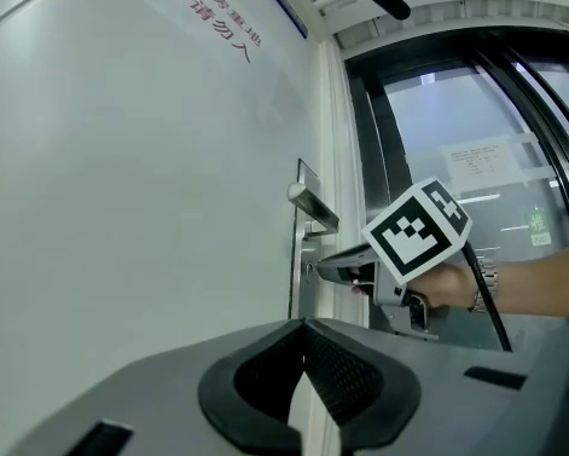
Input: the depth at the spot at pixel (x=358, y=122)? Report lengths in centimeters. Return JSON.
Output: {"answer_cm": 75.4}
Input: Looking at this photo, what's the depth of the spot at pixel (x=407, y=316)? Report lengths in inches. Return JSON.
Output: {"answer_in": 6.3}
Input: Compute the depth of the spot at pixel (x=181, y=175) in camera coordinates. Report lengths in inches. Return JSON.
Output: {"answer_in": 6.1}
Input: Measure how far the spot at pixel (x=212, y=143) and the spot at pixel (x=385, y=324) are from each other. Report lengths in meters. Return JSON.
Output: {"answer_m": 0.600}
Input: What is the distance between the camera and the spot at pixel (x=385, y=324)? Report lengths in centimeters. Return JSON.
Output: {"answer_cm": 45.4}
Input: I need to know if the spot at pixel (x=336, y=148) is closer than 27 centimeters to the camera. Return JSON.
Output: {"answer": false}
